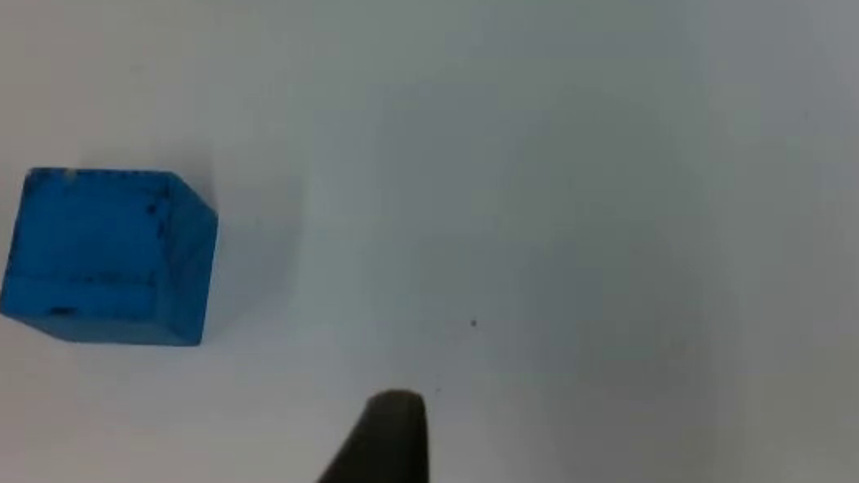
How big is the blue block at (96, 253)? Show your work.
True size ≈ 6.6 cm
Opposite edges: (11, 241), (210, 269)
Size in pixels = √((210 - 11)² + (269 - 241)²) = 201 px
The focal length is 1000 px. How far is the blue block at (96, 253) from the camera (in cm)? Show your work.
Depth = focal length × true size / size in pixels = 1000 × 6.6 / 201 = 32.8 cm
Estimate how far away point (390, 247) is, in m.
0.371
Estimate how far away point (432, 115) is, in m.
0.389
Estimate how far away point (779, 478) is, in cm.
33.8
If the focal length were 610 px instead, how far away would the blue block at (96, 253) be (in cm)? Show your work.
Depth = focal length × true size / size in pixels = 610 × 6.6 / 201 = 20.0 cm
